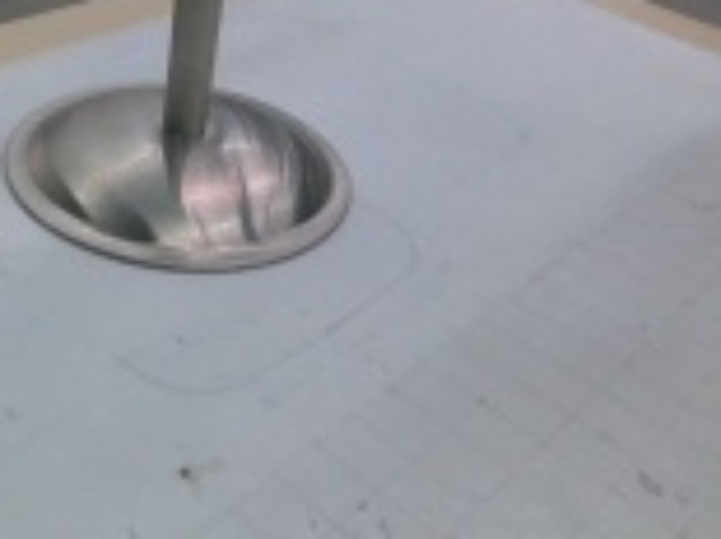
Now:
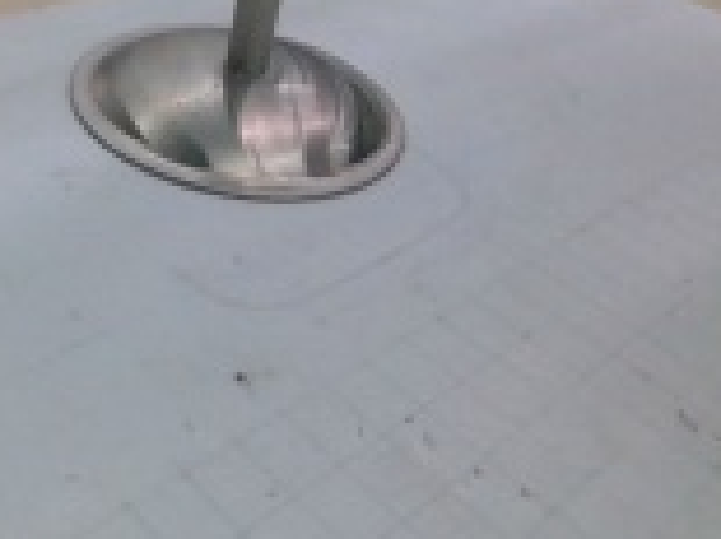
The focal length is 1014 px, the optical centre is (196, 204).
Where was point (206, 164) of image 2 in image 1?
[149, 237]
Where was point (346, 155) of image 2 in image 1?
[291, 216]
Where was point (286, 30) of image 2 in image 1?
[224, 84]
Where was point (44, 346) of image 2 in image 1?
out of view
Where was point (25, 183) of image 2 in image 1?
out of view
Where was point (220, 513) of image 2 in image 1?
out of view
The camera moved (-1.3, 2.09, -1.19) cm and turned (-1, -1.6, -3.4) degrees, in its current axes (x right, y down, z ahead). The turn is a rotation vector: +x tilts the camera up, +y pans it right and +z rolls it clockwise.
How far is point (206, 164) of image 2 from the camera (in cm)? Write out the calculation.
Same point in image 1: (149, 237)
Lens distortion: small
Without the rotation = (149, 237) rotated by (1, 1.6, 3.4) degrees = (176, 217)
Disparity in y = 217 - 164 = 53 px
Pixels from centre = 217 - 204 = 13 px
Depth = (focal length · move down - pixels from centre · move ahead) / disparity = (1014 · 2.09 - 13 · (-1.19)) / 53 = (2119.26 - (-15.47)) / 53 = 2134.73 / 53 = 40.3 cm
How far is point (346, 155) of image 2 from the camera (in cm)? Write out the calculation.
Same point in image 1: (291, 216)
Lens distortion: small
Without the rotation = (291, 216) rotated by (1, 1.6, 3.4) degrees = (319, 205)
Disparity in y = 205 - 155 = 50 px
Pixels from centre = 205 - 204 = 1 px
Depth = (focal length · move down - pixels from centre · move ahead) / disparity = (1014 · 2.09 - 1 · (-1.19)) / 50 = (2119.26 - (-1.19)) / 50 = 2120.45 / 50 = 42.4 cm
